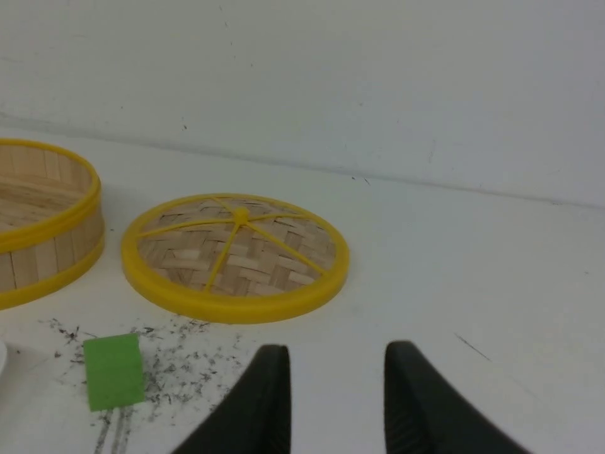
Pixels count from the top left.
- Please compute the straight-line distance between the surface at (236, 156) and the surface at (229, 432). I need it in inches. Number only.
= 29.8
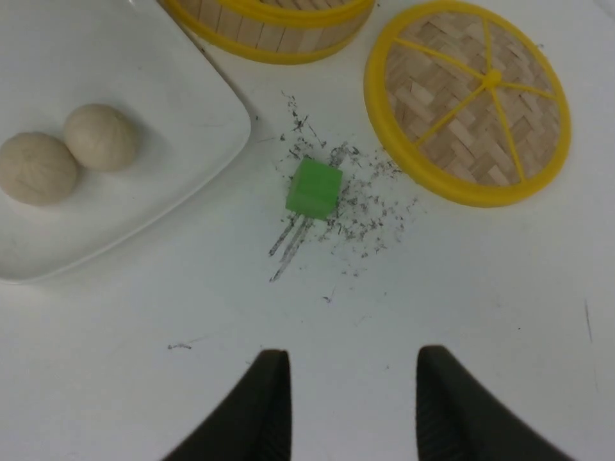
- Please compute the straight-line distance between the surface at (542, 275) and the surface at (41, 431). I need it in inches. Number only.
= 17.2
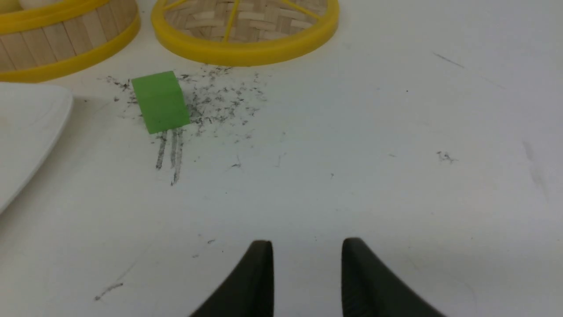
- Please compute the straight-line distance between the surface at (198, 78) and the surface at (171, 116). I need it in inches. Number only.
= 3.2
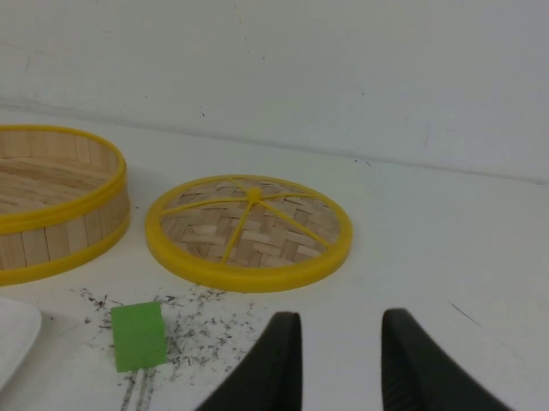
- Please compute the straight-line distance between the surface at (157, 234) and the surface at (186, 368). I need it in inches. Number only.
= 6.8
